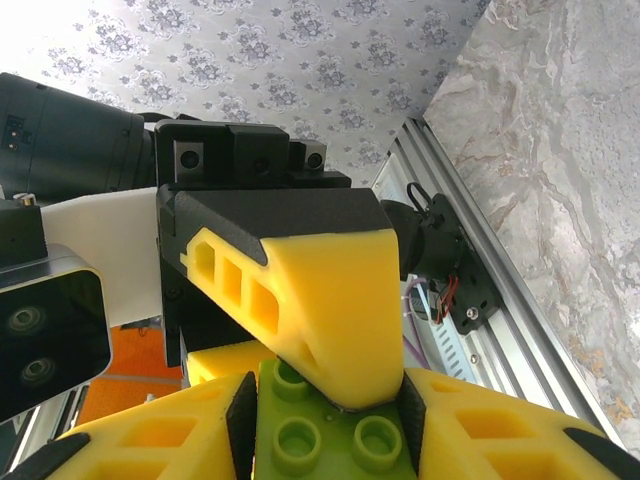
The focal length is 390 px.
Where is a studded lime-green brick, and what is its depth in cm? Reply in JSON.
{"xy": [307, 440], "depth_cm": 7.6}
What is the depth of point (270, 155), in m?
0.135
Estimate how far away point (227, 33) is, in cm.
57.4
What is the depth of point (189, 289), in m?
0.137
